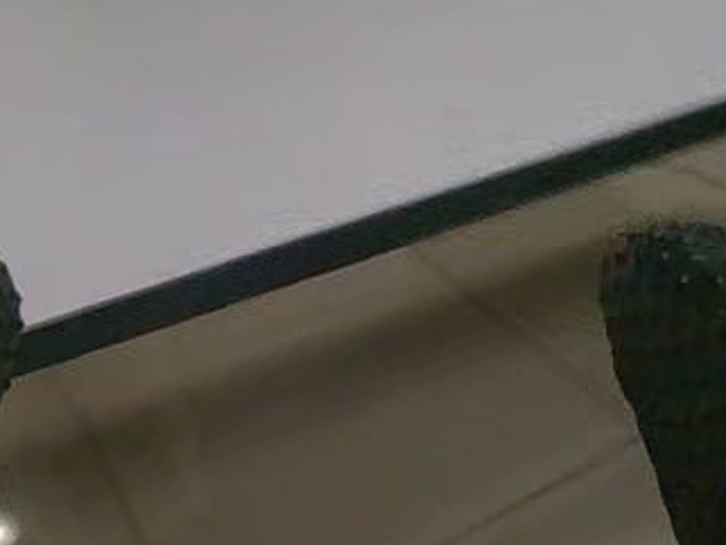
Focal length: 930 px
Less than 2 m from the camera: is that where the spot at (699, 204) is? yes
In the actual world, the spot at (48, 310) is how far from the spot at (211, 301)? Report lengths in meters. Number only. 0.046
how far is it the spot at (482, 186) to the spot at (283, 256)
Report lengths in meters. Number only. 0.064
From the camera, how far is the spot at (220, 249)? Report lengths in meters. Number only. 0.268
